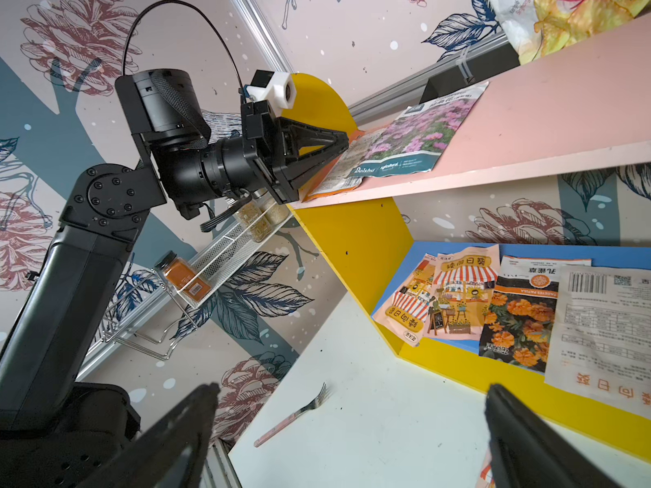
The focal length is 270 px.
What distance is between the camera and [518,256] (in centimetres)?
42.5

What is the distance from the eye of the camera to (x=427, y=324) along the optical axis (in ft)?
1.42

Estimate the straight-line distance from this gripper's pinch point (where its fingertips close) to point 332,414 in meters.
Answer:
0.58

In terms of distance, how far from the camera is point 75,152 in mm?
563

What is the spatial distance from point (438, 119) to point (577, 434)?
437 millimetres

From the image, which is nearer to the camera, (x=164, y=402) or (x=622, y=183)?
(x=622, y=183)

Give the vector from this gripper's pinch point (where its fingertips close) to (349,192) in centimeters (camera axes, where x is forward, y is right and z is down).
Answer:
(21.5, 2.0, -10.4)

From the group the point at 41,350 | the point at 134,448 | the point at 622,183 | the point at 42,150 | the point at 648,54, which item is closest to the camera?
the point at 134,448

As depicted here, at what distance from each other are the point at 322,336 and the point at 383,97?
595 mm

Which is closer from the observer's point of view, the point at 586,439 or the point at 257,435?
the point at 586,439

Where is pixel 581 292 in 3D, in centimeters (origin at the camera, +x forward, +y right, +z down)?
(32.9, 33.1, 5.9)

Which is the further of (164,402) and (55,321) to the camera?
(164,402)

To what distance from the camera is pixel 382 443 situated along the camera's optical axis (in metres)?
0.50

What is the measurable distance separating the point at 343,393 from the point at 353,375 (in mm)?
41

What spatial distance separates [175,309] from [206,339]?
105 mm

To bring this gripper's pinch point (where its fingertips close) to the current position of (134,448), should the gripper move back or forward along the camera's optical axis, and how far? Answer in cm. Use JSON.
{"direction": "back", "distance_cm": 2.3}

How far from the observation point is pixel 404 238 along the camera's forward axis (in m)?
0.60

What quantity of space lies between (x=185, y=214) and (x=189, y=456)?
0.29m

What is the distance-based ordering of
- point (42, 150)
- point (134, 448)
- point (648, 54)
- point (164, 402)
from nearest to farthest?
point (134, 448) → point (648, 54) → point (42, 150) → point (164, 402)

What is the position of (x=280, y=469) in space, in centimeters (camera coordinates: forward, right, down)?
(57.9, -8.9, 43.4)

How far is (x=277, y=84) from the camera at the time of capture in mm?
331

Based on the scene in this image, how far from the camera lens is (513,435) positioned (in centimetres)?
7.0

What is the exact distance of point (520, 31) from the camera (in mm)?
324

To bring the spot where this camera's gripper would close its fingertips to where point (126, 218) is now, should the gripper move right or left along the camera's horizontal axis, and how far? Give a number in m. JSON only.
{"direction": "left", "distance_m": 0.198}

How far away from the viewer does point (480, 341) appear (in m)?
0.36

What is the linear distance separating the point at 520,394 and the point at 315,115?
53.0 centimetres

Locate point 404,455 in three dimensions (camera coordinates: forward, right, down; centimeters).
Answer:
(46.2, 13.6, 33.6)
